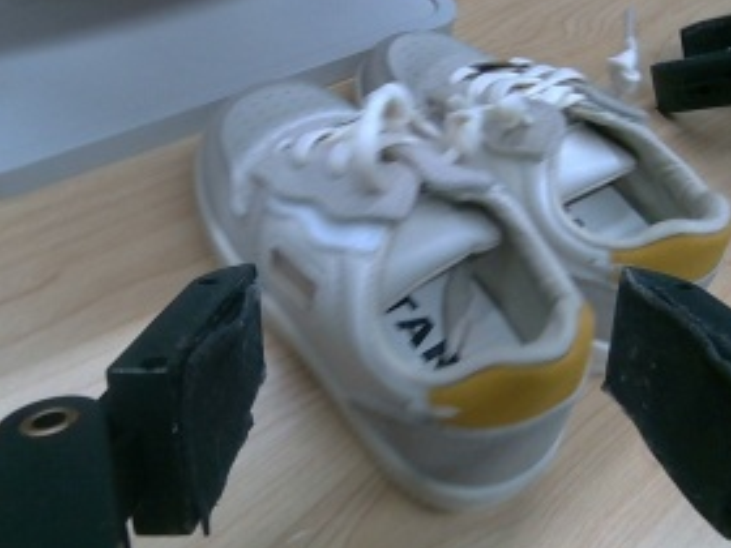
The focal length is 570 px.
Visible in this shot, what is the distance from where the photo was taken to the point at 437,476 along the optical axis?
0.155 metres

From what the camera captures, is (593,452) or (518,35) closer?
(593,452)

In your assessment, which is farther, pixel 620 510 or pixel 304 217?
pixel 620 510

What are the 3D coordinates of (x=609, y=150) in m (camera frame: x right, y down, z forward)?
(0.075, -0.038, 0.172)

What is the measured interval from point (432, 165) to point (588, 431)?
4.16 inches

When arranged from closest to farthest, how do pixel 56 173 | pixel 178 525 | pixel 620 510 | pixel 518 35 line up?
1. pixel 178 525
2. pixel 620 510
3. pixel 56 173
4. pixel 518 35

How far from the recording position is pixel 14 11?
9.93 inches

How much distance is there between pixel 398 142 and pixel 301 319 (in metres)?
0.054

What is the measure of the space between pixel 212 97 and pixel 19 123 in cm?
7.2

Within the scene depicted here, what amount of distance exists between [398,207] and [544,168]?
4.4cm

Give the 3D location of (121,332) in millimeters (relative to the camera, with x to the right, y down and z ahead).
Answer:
(-79, 19, 185)

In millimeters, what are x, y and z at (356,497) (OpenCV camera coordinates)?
(-3, 65, 166)

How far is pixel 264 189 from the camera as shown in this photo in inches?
6.41

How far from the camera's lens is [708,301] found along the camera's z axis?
0.262 ft

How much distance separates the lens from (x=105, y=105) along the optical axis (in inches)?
9.03

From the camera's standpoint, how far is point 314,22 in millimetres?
272

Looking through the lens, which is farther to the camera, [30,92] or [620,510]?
[30,92]

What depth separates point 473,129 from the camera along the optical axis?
0.152 m

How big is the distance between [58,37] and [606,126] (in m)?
0.227

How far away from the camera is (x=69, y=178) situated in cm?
21.6

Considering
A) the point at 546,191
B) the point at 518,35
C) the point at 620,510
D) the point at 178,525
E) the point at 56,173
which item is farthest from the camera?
the point at 518,35

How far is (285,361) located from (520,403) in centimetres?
9.0

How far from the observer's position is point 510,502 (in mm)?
169
